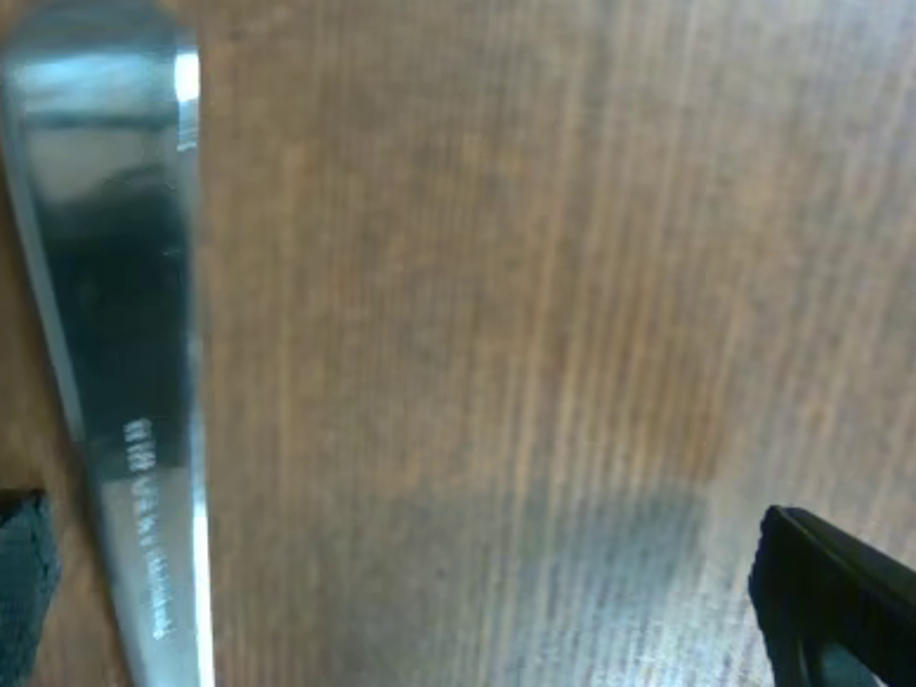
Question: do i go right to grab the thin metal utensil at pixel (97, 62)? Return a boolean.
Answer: false

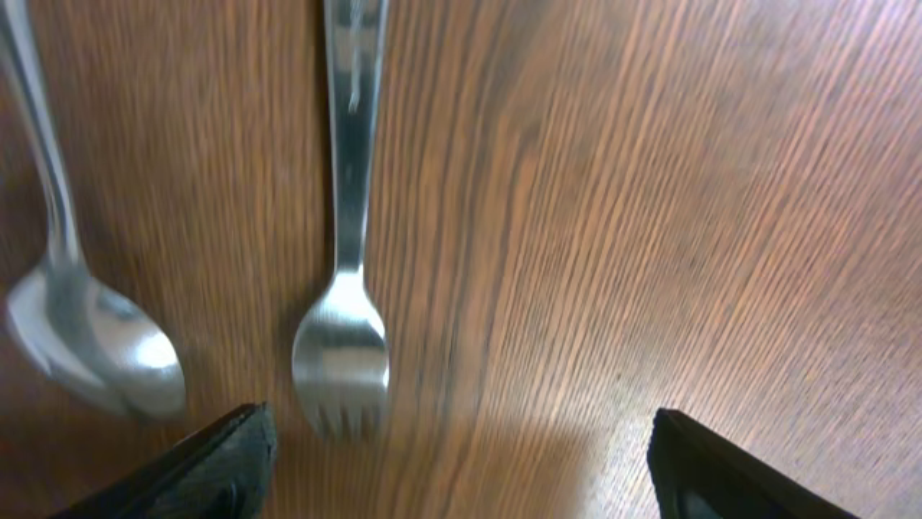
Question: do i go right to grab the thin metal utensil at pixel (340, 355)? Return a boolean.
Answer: false

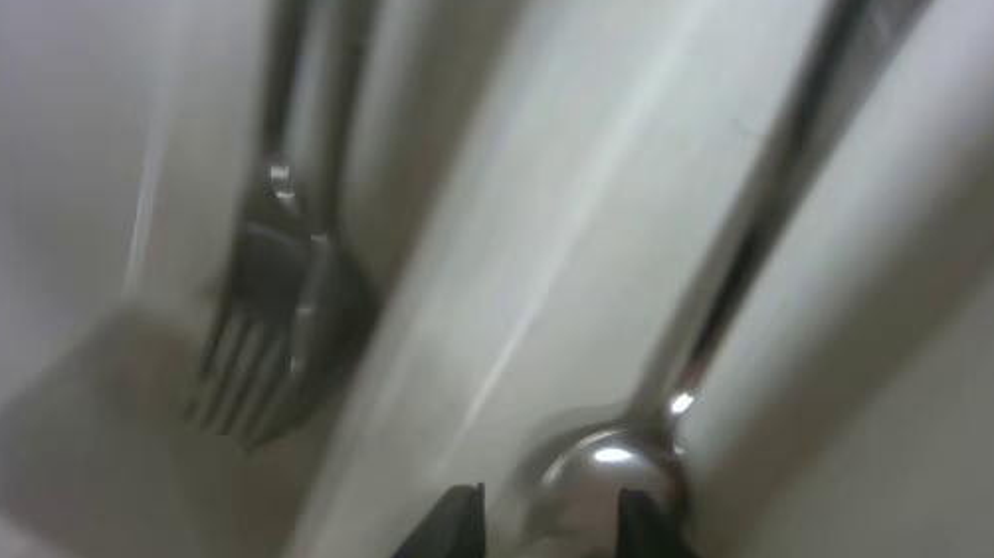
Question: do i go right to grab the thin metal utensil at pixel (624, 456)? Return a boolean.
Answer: true

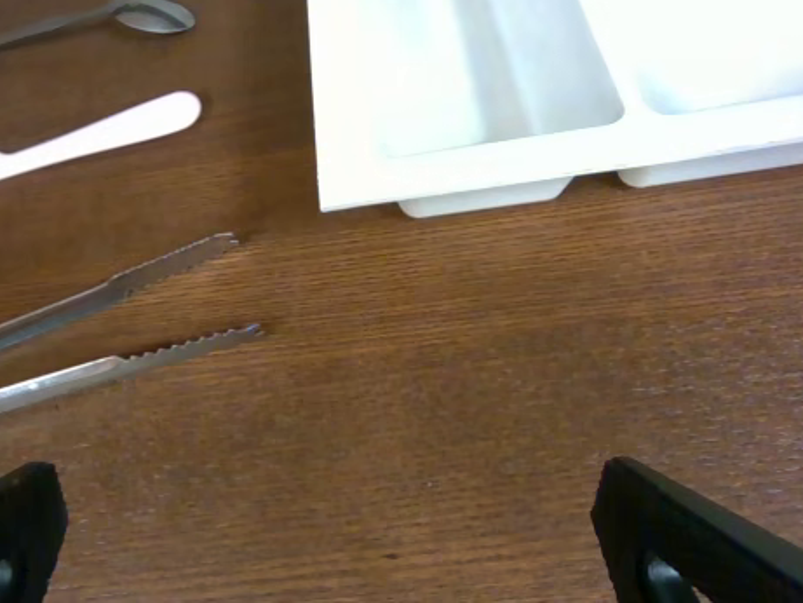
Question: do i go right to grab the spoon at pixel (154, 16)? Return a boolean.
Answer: false

